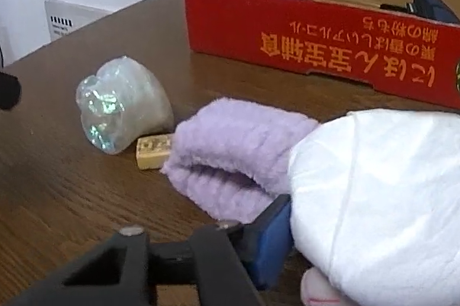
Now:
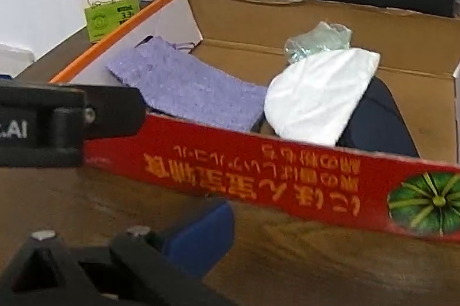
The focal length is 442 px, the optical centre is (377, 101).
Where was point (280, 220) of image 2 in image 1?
[366, 99]
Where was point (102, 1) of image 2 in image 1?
out of view
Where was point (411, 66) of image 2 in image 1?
out of view
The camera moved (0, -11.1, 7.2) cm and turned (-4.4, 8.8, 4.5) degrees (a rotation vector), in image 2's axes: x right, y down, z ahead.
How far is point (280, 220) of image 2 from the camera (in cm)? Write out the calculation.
Match in image 1: (366, 99)
Lens distortion: too large to triangulate
Depth by eye ≈ 28.2 cm
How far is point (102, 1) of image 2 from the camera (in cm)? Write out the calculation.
Match in image 1: out of view, so can't triangulate
Depth by eye ≈ 44.1 cm
